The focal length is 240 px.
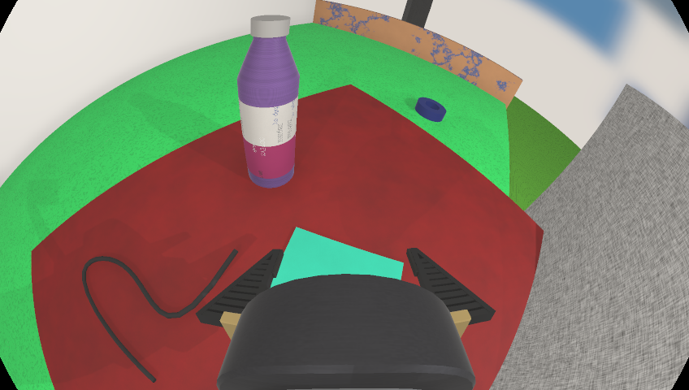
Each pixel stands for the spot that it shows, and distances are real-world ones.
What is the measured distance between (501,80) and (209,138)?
0.836 meters

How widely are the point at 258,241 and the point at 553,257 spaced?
0.783 m

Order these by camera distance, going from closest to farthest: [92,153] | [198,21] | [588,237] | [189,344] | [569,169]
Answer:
[189,344] < [92,153] < [588,237] < [198,21] < [569,169]

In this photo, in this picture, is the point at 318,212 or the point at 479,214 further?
the point at 479,214

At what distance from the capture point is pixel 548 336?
0.347 meters

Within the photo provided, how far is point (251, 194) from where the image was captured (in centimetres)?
23.8

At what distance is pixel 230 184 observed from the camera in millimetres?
241

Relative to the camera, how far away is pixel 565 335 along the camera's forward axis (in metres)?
0.293

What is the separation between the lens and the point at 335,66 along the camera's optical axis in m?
0.505

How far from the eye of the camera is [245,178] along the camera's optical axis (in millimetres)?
250

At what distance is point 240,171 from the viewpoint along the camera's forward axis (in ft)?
0.833

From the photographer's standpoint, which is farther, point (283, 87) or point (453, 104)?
point (453, 104)

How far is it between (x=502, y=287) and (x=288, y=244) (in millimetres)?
241

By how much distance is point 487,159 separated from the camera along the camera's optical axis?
1.237 ft

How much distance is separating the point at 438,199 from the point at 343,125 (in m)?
0.173

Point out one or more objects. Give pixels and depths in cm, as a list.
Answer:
- bottle (269, 102): 16.9 cm

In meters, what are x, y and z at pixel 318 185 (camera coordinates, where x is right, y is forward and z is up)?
(-0.028, 0.262, 0.010)

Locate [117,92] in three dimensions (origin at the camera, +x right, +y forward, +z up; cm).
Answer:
(-53.4, 33.5, 24.2)
